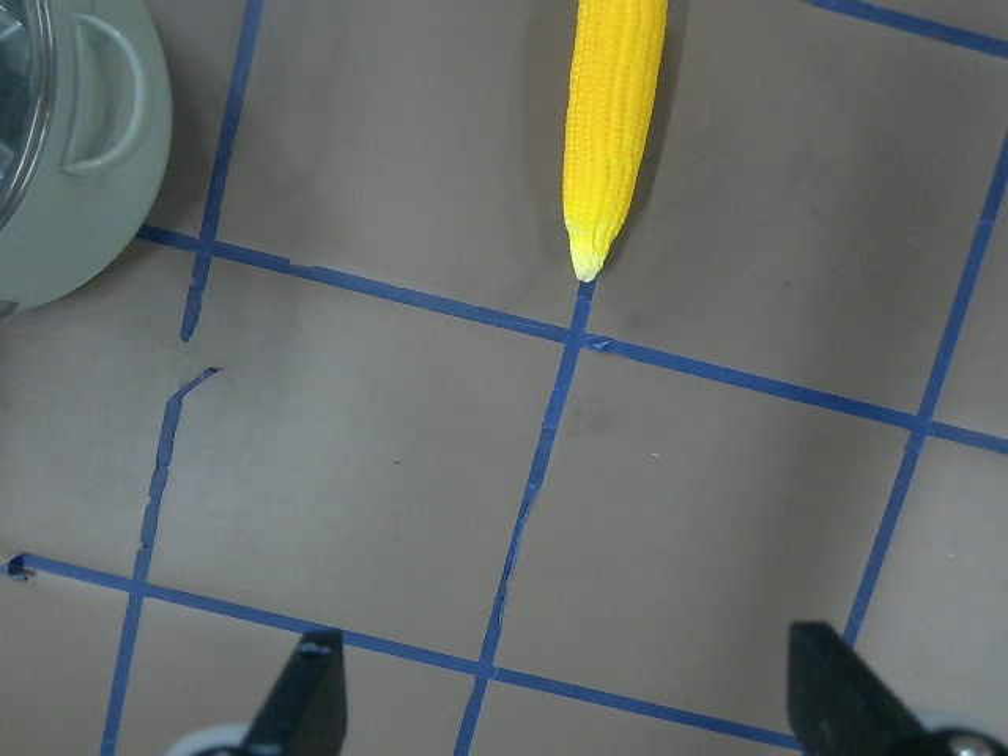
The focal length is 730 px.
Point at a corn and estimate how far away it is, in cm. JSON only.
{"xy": [621, 32], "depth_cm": 40.6}
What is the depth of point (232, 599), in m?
0.50
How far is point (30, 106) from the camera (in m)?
0.32
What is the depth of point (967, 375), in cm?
47.6
